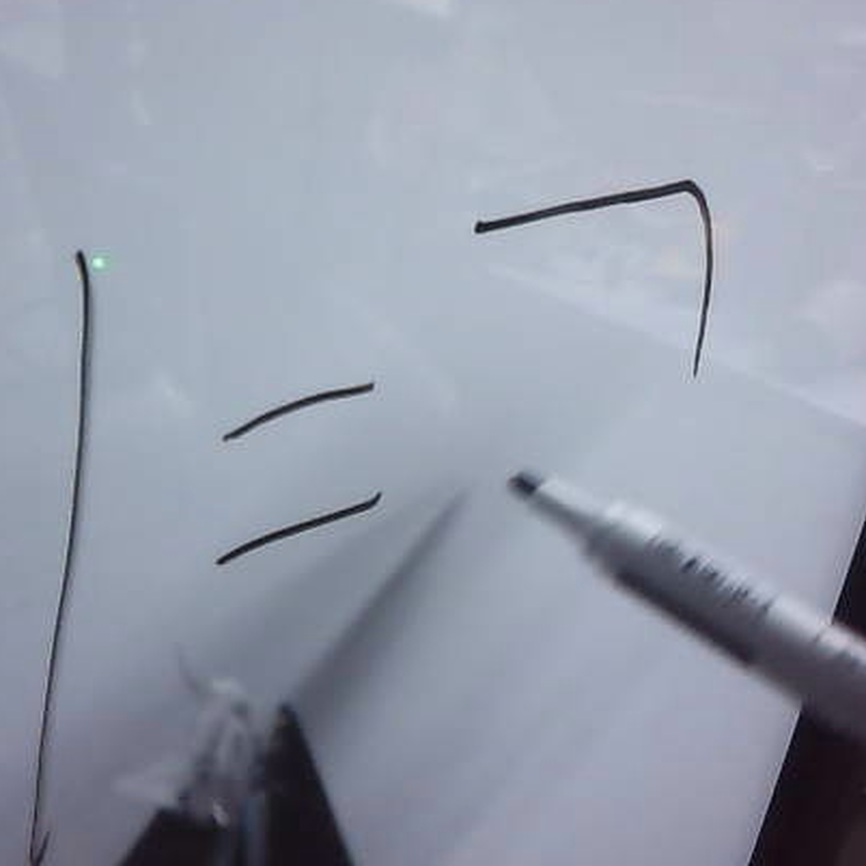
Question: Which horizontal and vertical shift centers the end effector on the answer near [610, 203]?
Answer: 2.5 inches right and 0.2 inches up

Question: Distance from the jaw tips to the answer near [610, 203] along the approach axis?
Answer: 5.4 inches

